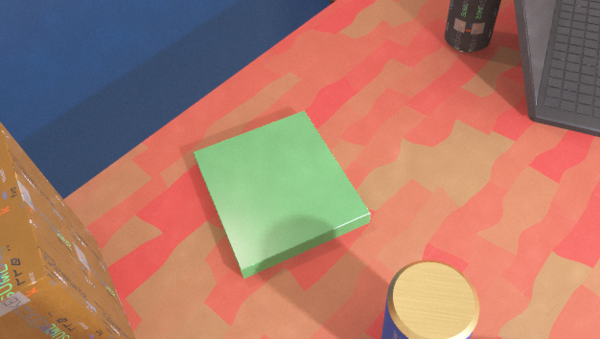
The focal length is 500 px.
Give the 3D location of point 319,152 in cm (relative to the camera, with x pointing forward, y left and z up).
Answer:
(57.9, -2.3, 2.0)

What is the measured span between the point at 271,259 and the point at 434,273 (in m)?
0.190

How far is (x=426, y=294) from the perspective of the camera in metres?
0.360

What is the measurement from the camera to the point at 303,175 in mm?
561

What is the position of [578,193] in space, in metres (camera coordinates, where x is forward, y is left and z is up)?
(0.539, -0.308, -0.027)

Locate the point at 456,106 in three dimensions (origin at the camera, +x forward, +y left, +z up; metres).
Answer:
(0.633, -0.203, 0.081)

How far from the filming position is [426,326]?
346 mm

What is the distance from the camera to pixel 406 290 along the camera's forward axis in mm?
363

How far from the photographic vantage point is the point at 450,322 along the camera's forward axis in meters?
0.346

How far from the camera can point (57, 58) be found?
88.0cm

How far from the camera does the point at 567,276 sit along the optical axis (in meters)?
0.484

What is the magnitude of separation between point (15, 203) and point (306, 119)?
0.342 metres

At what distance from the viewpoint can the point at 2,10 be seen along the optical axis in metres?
0.772

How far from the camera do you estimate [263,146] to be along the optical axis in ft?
1.944
